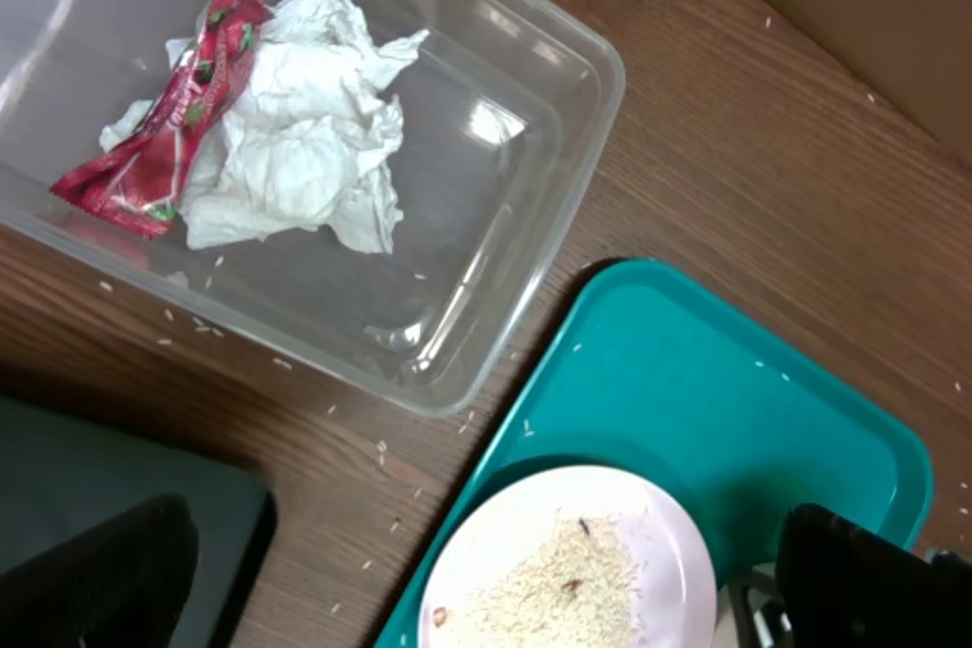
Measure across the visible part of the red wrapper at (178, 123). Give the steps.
Physical size ≈ 12.9 cm
Edges: (102, 218), (270, 12)
Size in the image = √((270 - 102)² + (218 - 12)²) = 266 px
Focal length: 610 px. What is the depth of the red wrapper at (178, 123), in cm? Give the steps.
Depth = focal length · physical size / size in the image = 610 · 12.9 / 266 = 29.6 cm
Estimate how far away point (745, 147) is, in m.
0.408
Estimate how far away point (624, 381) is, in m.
0.389
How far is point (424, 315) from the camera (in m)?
0.359
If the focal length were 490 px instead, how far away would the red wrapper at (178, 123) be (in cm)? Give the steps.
Depth = focal length · physical size / size in the image = 490 · 12.9 / 266 = 23.8 cm
